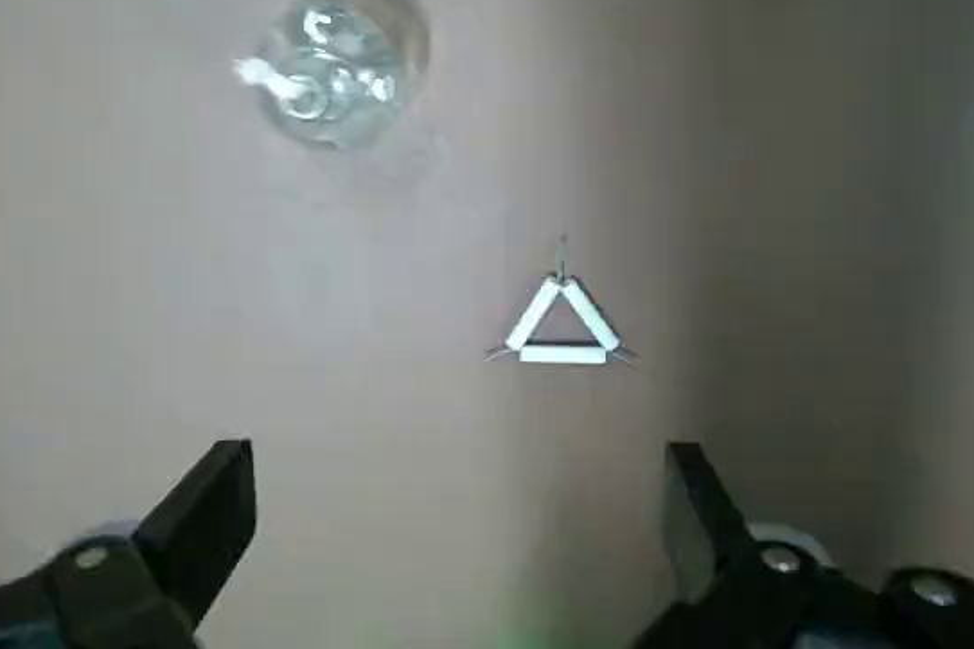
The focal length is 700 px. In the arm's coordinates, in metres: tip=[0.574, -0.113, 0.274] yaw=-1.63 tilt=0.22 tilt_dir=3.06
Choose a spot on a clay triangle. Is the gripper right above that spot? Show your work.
Clay triangle: at (565, 358)
Going straight down, the gripper lands at: (496, 154)
Offset right in the image ≈ 0.044 m
Offset up in the image ≈ -0.140 m
Image right, in the arm's axes = (cos(yaw), sin(yaw)) = (cos(-1.63), sin(-1.63)) = (-0.059, -0.998)
Image up, in the arm's axes = (-sin(yaw), cos(yaw)) = (0.998, -0.059)
Move = offset right × image right + offset up × image up = 0.044 × (-0.059, -0.998) + (-0.140) × (0.998, -0.059) = (-0.142, -0.036) m
New position = tip + move = (0.574, -0.113) + (-0.142, -0.036) = (0.432, -0.149) m
Distance to move = √((-0.142)² + (-0.036)²) = 0.146 m
Lined up (within 0.02 m)? 0.146 ≥ 0.02, so no
